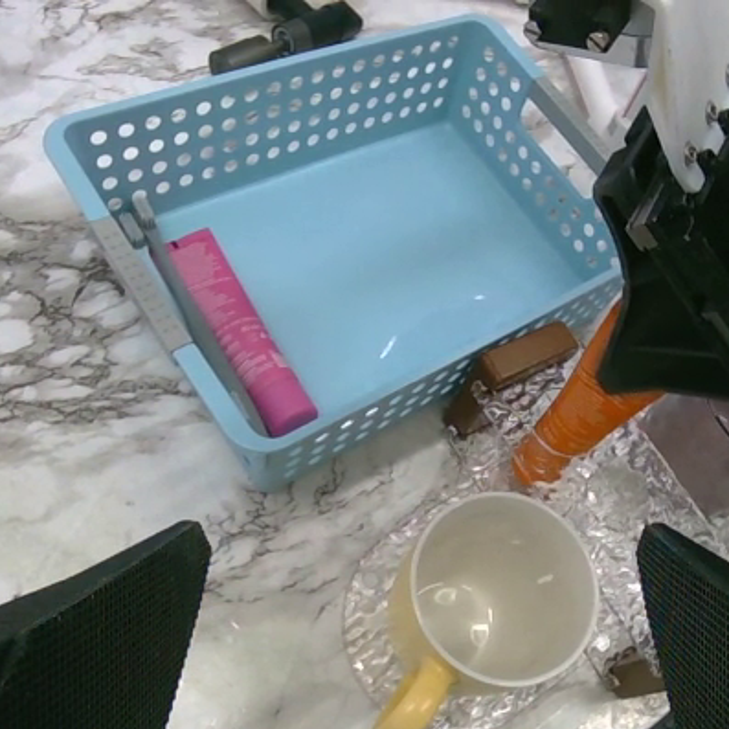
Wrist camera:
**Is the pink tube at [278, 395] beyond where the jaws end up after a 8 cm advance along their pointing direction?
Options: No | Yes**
Yes

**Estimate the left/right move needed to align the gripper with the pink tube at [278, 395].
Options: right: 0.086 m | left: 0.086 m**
left: 0.086 m

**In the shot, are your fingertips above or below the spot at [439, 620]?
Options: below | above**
above

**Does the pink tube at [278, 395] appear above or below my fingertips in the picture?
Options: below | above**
above

